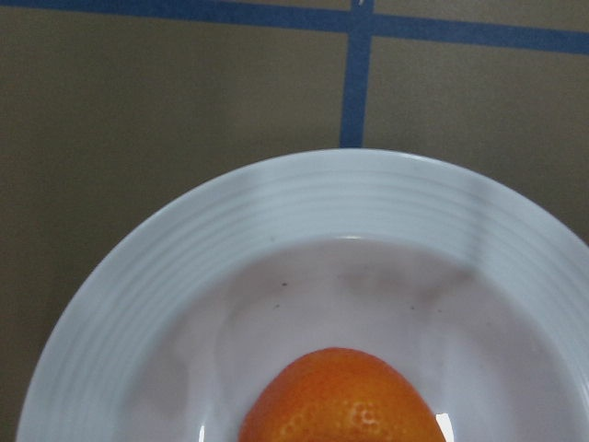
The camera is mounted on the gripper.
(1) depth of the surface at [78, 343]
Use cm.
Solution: About 13.7 centimetres.
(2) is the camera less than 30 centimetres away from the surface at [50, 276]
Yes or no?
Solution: Yes.
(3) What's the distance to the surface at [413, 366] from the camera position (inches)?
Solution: About 6.3 inches.
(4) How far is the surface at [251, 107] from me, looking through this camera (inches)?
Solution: About 7.2 inches.
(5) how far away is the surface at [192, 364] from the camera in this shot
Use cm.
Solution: About 15.3 centimetres.
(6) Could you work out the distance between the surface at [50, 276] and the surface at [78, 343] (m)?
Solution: About 0.053 metres.
